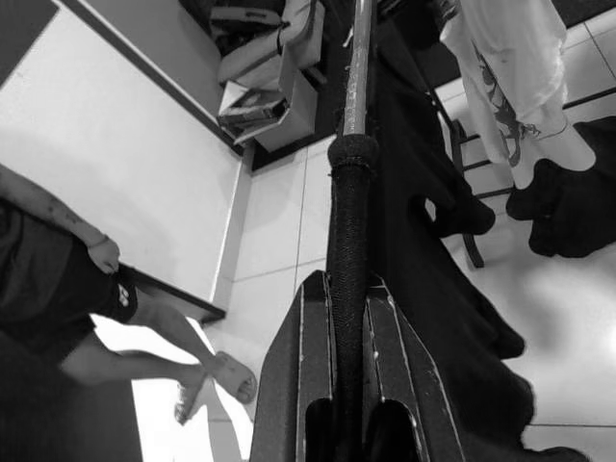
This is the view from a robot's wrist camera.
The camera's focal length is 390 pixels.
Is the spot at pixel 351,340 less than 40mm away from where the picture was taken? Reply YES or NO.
NO.
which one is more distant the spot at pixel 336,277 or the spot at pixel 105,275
The spot at pixel 105,275.
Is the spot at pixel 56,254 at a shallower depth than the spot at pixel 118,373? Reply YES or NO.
YES.
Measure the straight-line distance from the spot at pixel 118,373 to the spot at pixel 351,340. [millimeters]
1185mm.
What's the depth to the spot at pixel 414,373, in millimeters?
71mm.
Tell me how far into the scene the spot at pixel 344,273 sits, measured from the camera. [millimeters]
91mm.
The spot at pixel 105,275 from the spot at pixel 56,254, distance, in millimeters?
131mm.
